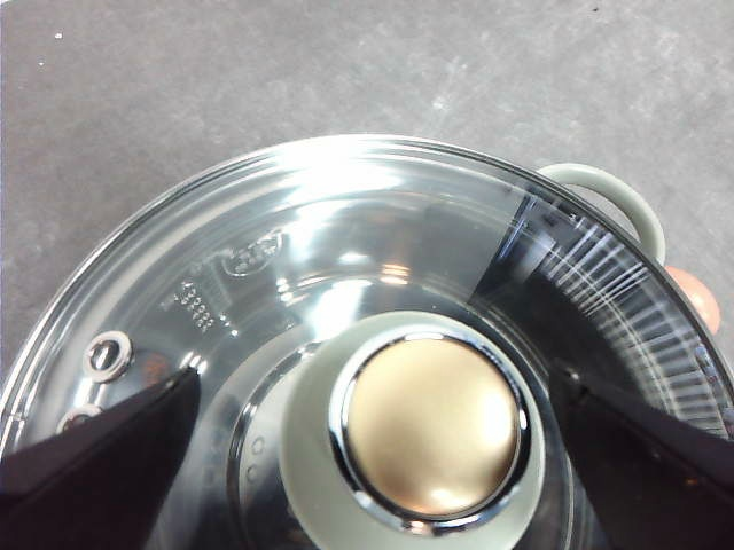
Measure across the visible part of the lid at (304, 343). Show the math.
True span: about 24.0 cm
Edges: (26, 343), (710, 343)
Apparent span = 710 - 26 = 684 px
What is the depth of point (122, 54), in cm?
39.1
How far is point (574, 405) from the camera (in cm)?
11.9
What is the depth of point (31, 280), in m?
0.32
